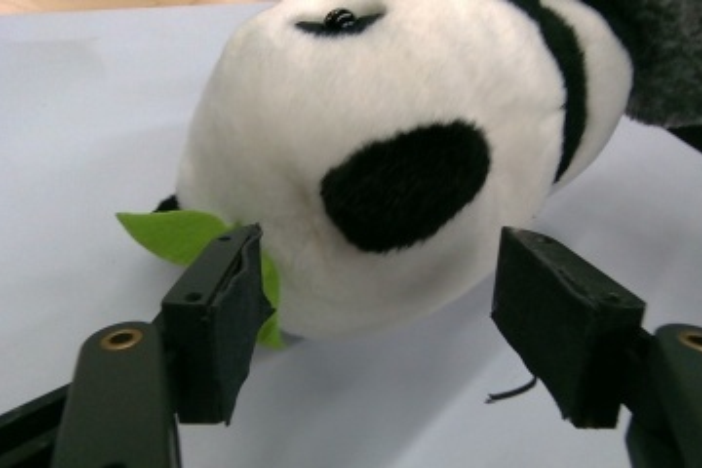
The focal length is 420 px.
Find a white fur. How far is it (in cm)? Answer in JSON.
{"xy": [307, 96], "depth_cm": 11.7}
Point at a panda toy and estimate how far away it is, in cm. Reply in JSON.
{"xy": [402, 116], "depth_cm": 11.9}
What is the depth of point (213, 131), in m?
0.129
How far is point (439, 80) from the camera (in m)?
0.121
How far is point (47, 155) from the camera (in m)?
0.202
